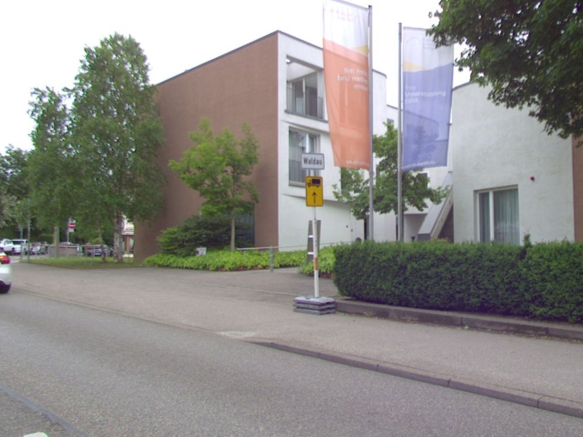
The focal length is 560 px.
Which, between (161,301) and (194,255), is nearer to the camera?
(161,301)

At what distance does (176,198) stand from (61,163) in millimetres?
6204

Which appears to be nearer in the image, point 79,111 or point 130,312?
point 130,312

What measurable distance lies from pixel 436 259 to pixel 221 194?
14.6m

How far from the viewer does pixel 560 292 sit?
800cm

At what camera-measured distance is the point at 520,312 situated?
916 centimetres

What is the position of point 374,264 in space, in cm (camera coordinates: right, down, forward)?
(161, 88, 1072)

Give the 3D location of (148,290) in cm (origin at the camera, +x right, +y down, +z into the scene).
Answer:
(-404, 201, 1690)

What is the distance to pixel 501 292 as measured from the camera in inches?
343

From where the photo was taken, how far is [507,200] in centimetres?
1991

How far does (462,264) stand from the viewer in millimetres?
9325

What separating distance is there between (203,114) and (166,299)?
54.4 feet

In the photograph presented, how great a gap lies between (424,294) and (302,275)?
887 centimetres

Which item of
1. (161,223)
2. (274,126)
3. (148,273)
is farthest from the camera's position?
(161,223)

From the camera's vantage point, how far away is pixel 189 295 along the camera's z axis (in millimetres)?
15073

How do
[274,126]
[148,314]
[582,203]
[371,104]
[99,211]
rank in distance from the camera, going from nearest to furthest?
[148,314] < [371,104] < [582,203] < [274,126] < [99,211]

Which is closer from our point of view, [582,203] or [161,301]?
[161,301]

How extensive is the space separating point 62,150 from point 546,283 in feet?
78.0

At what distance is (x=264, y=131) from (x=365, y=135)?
41.8 feet

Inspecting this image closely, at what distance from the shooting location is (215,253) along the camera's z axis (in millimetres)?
24258

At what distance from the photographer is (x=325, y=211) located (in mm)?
27269

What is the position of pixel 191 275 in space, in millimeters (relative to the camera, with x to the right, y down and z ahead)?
(-3615, 2028, 21317)

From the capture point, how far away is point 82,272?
24.9 metres
